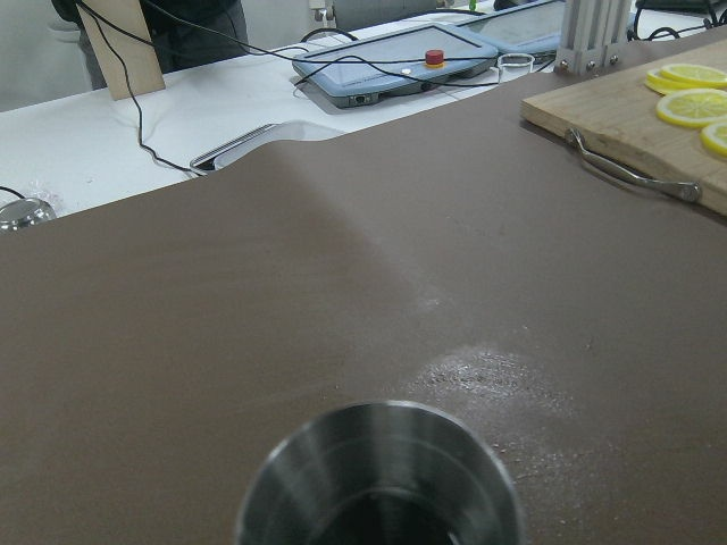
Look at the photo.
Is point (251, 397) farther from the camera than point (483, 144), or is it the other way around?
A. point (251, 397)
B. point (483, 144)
B.
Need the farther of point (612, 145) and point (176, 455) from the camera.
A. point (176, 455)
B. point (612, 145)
B.
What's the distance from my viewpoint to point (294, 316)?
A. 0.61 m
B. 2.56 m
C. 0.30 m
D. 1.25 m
C.
